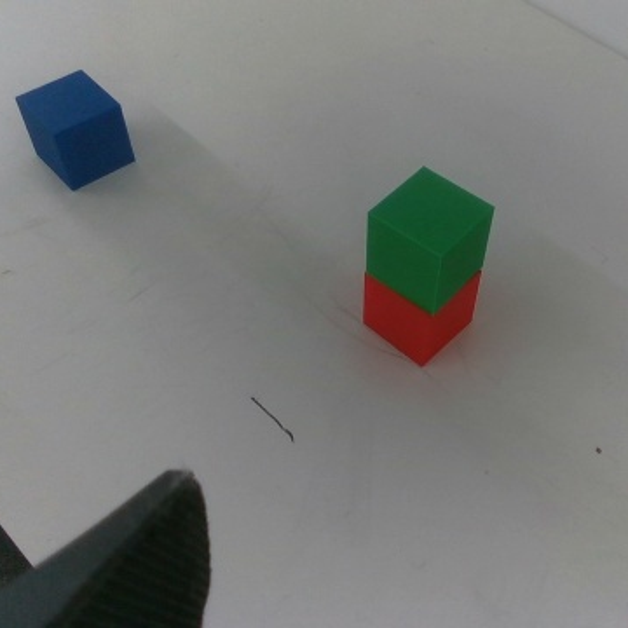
<question>For my lab report, what is the width of the blue cube at (77,126)?
[A] 13.3 cm [B] 26.9 cm [C] 6.6 cm [D] 3.2 cm</question>
<answer>C</answer>
<question>camera to the blue cube at (77,126) distance pls
[A] 88.3 cm [B] 253.4 cm [C] 149.5 cm [D] 52.1 cm</question>
<answer>D</answer>
<question>How far away does the green cube at (428,236) sit from the point where this was shot?
[A] 26.0 cm [B] 40.8 cm</question>
<answer>B</answer>
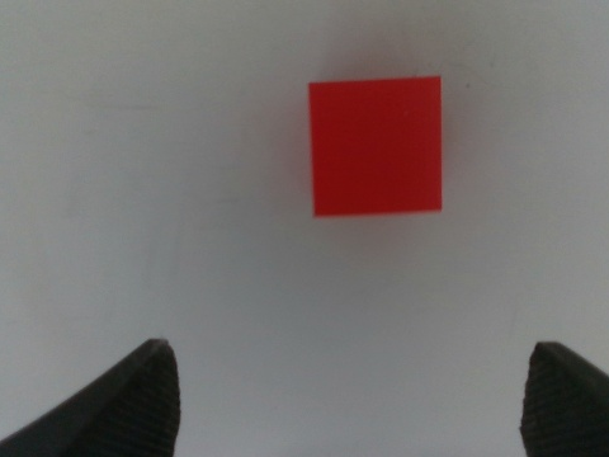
<question>For my lab report, what is the width of the red cube?
[A] 8.2 cm [B] 4.9 cm</question>
<answer>B</answer>
<question>camera to the red cube distance pls
[A] 33.9 cm [B] 20.9 cm</question>
<answer>B</answer>
